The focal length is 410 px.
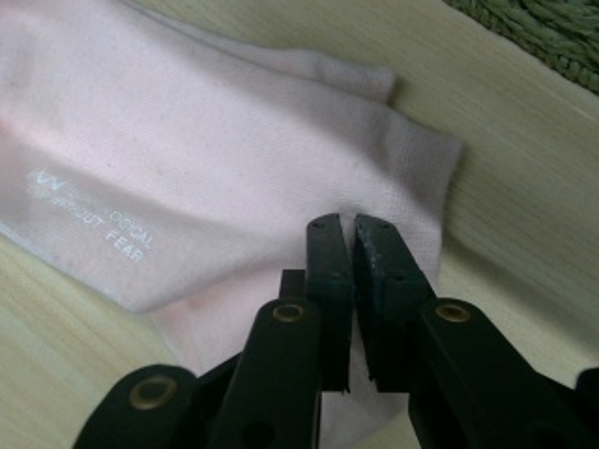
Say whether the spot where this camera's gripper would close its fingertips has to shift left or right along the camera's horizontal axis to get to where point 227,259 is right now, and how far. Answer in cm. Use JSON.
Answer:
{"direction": "left", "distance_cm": 3.0}

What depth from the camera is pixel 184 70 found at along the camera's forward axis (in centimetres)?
10.5

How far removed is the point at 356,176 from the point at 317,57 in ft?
0.12

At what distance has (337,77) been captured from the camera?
102 mm

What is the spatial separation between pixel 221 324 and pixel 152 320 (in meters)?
0.02

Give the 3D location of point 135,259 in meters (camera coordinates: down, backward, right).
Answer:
(0.009, -0.104, -0.041)

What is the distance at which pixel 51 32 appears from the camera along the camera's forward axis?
10.4cm

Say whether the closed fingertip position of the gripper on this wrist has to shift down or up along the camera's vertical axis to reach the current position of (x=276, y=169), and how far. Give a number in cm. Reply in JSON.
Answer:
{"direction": "up", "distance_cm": 2.0}

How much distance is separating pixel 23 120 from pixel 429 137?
4.24 inches

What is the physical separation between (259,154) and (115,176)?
0.123ft

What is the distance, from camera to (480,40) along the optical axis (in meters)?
0.11

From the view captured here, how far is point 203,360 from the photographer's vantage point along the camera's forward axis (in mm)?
101

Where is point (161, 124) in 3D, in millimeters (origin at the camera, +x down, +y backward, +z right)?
(-26, -105, -35)

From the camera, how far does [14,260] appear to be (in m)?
0.13

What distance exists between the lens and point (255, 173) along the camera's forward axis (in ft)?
0.34

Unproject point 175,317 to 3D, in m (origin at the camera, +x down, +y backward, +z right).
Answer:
(0.023, -0.103, -0.031)

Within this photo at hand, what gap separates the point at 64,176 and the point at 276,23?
7.3cm

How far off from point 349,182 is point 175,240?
4.6 cm

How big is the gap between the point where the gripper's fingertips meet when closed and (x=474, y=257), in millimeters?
38

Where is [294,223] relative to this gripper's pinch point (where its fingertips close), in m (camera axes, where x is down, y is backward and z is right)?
(-0.007, 0.008, -0.013)

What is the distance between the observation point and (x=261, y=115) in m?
0.10

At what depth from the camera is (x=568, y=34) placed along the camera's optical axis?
3.79 inches
